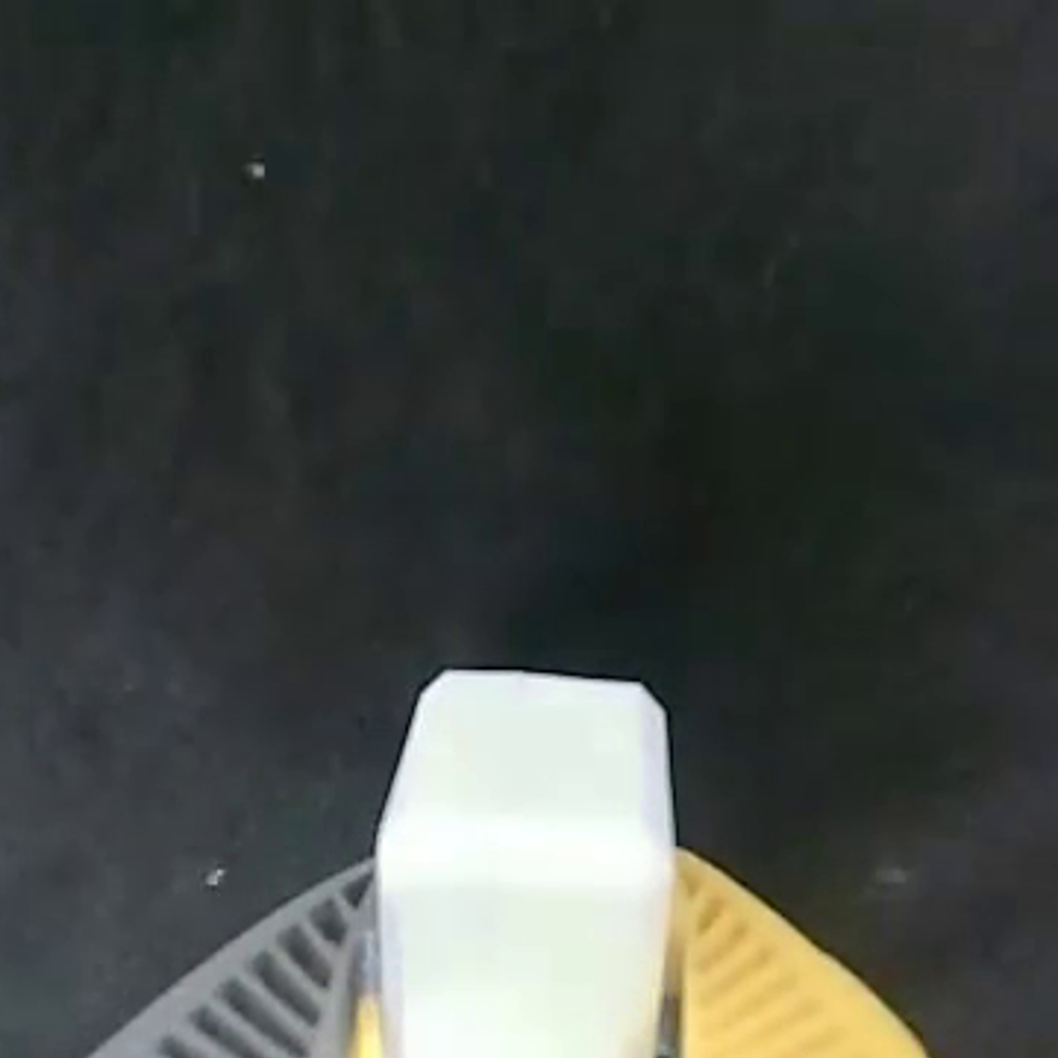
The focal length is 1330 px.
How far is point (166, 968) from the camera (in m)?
0.145
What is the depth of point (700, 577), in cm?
12.6
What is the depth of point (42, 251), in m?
0.115
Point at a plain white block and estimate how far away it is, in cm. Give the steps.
Location: (527, 1027)
Endpoints: (376, 984), (663, 1003)
Size in the image = √((663 − 376)² + (1003 − 984)²) = 288 px
True size ≈ 2.3 cm
Depth = focal length × true size / size in the image = 1330 × 2.3 / 288 = 10.6 cm
